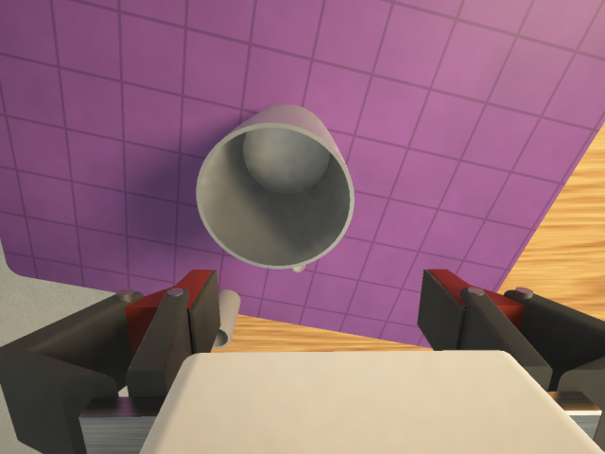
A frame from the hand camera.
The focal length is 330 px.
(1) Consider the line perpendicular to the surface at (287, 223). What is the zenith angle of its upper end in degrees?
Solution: 87
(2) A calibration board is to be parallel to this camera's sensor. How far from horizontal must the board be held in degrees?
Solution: 28
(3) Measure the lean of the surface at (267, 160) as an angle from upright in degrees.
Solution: 90
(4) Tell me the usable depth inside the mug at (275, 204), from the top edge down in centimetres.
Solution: 11.3
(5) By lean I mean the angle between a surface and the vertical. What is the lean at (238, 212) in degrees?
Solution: 2
